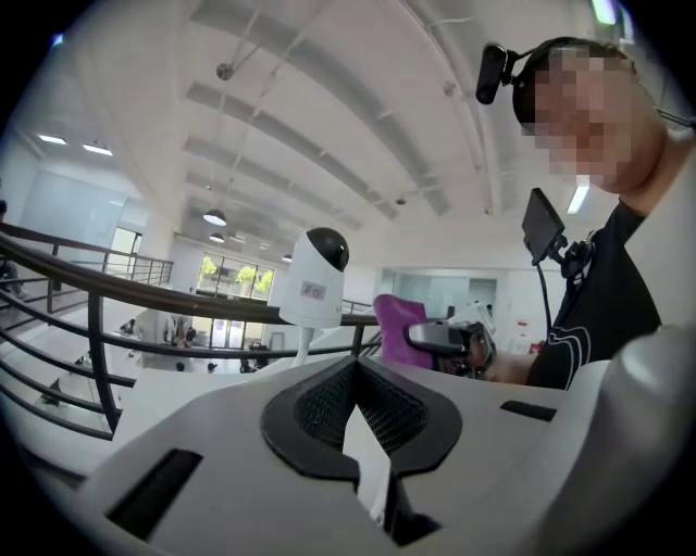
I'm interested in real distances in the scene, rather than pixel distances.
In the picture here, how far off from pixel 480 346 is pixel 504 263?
4.29m

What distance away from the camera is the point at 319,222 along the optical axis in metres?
6.01

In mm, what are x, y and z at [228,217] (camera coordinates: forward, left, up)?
(5504, 5030, 2390)

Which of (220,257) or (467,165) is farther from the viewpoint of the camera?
(220,257)

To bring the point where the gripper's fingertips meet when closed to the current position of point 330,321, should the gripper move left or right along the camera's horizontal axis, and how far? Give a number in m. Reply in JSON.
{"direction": "left", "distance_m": 0.037}

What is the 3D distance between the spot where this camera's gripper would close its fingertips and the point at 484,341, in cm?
20.2

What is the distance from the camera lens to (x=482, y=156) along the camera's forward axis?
1.88 meters

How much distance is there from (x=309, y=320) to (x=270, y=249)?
25.601 feet

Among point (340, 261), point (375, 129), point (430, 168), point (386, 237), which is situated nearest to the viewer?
point (340, 261)

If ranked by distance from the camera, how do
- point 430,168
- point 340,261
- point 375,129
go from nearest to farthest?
point 340,261, point 375,129, point 430,168

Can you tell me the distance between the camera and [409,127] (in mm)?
2070

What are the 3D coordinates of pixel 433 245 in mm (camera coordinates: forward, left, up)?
(4349, -2222, 875)

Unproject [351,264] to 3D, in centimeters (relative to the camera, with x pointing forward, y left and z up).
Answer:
(652.9, 9.4, 50.1)

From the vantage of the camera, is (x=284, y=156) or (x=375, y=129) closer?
(x=375, y=129)

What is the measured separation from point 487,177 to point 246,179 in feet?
18.79

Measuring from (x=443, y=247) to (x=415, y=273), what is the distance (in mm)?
2112

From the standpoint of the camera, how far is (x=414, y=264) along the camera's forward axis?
4.66 m

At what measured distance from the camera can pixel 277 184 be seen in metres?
4.07

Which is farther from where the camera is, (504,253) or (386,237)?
(386,237)

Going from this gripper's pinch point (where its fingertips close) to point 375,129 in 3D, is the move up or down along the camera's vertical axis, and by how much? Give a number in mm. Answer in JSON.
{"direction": "up", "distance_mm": 2458}

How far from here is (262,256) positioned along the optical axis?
680.0 centimetres

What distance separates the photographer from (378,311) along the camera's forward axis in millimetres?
214

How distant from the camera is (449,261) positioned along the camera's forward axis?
3.97 m

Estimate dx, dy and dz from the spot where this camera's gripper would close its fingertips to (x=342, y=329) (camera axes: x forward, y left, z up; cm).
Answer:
(311.1, 25.2, -100.5)

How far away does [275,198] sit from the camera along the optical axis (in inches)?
183.81

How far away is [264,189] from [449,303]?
6959 millimetres

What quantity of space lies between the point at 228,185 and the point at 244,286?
473.5 centimetres
